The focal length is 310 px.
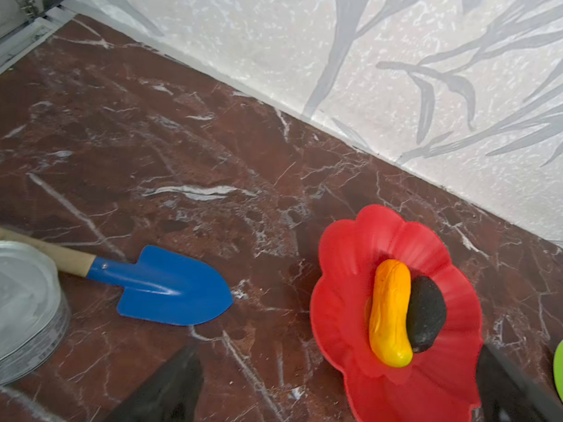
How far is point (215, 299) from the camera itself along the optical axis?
1.093 feet

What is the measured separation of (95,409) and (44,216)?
0.16 meters

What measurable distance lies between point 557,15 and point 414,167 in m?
0.31

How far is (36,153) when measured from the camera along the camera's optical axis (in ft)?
1.14

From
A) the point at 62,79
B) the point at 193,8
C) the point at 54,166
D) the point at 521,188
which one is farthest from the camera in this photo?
the point at 521,188

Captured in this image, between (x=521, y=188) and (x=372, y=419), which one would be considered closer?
(x=372, y=419)

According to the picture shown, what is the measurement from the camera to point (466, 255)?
0.51 metres

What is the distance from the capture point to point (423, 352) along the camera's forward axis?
35.9 cm

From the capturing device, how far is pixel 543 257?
1.939ft

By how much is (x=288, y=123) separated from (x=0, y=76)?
324mm

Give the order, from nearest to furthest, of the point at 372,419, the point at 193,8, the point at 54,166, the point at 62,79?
the point at 372,419, the point at 54,166, the point at 62,79, the point at 193,8

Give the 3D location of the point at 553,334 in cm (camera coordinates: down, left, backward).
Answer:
(21.0, -48.9, -49.3)

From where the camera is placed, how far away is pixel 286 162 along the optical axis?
0.46 m

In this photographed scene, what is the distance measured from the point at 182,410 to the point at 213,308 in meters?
0.24

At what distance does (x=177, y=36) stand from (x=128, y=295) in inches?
14.30

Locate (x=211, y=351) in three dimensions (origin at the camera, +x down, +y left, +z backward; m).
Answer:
(0.120, 0.060, -0.315)

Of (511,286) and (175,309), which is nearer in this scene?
(175,309)

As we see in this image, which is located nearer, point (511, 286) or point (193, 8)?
point (193, 8)

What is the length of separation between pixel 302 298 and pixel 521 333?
0.40 m

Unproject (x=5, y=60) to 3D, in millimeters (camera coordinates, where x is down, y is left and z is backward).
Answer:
(-154, 290, -385)

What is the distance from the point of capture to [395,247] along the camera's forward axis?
16.68 inches

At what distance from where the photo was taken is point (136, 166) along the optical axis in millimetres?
375

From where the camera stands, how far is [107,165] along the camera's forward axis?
36.5 cm
